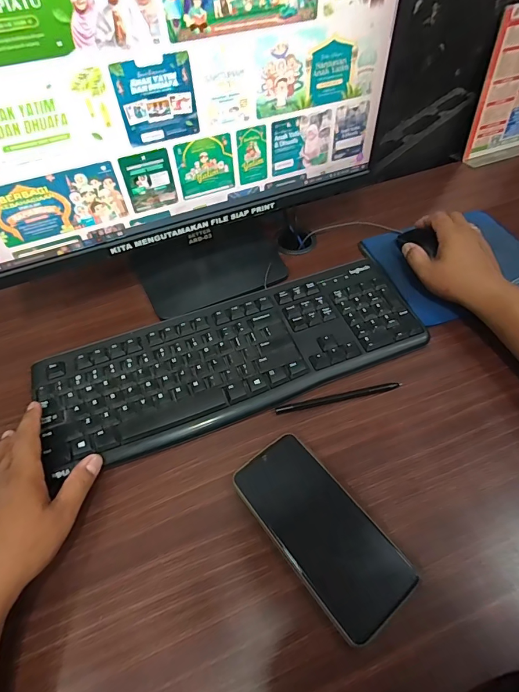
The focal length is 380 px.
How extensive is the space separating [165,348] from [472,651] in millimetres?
385

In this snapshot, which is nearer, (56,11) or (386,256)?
(56,11)

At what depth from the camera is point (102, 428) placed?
38.7 cm

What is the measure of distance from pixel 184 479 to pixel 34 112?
357 millimetres

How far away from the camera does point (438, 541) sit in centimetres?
32.4

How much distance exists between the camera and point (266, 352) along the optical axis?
432mm

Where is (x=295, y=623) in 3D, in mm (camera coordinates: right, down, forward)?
(29, 218, 300)

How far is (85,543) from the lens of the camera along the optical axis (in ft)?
1.118

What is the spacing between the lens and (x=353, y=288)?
483 mm

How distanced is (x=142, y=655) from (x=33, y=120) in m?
0.453

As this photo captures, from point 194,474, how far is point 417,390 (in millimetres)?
253

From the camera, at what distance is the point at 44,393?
16.11 inches

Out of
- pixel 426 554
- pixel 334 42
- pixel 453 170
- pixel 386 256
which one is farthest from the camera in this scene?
pixel 453 170

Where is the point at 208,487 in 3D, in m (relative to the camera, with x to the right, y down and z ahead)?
(-0.049, 0.136, 0.365)

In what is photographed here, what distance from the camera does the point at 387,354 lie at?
0.433 metres

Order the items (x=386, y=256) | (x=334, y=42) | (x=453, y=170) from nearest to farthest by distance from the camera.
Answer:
1. (x=334, y=42)
2. (x=386, y=256)
3. (x=453, y=170)

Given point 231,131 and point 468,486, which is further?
point 231,131

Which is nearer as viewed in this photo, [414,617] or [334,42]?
[414,617]

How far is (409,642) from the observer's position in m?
0.293

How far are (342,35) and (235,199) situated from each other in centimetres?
19.6

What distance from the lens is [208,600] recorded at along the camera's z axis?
31.2 cm

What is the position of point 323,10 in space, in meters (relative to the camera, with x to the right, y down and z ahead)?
(0.062, -0.323, 0.367)

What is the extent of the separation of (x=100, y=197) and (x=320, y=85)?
0.267m
